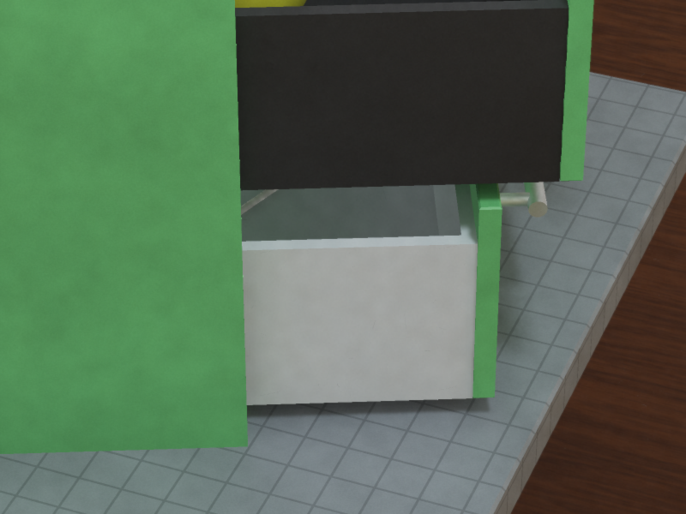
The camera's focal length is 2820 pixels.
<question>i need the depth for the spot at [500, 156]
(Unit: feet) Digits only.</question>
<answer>4.8</answer>
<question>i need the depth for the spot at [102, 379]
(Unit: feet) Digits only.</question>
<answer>5.0</answer>
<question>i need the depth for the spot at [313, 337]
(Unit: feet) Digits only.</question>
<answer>5.0</answer>
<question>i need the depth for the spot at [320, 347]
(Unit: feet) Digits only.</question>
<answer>5.0</answer>
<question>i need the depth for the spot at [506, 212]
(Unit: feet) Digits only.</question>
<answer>5.6</answer>
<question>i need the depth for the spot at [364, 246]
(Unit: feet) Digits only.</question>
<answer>4.9</answer>
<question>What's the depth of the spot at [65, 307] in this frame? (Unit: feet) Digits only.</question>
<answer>4.9</answer>
